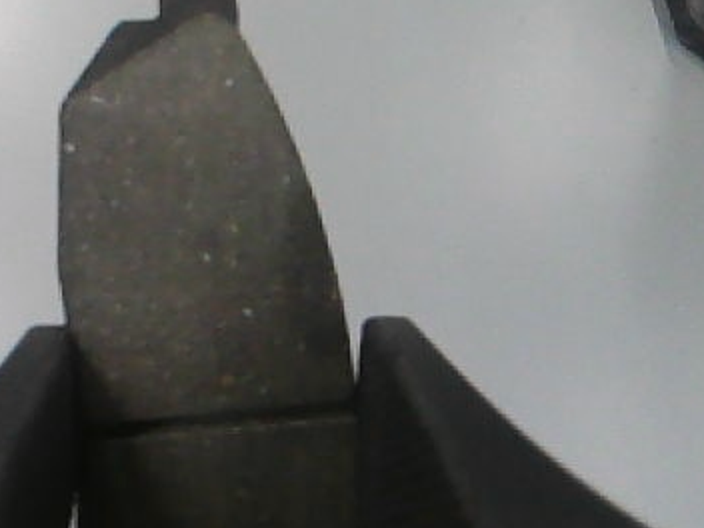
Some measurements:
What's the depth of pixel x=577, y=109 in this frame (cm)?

The depth is 156.5 cm.

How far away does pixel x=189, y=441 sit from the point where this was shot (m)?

It's roughly 0.133 m from the lens.

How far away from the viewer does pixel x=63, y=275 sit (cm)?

Close to 13.6 cm.

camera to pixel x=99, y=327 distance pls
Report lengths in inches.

Somewhere near 5.3 in.

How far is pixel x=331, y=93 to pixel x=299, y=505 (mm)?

They're about 1351 mm apart.

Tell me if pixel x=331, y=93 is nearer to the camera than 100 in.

Yes.

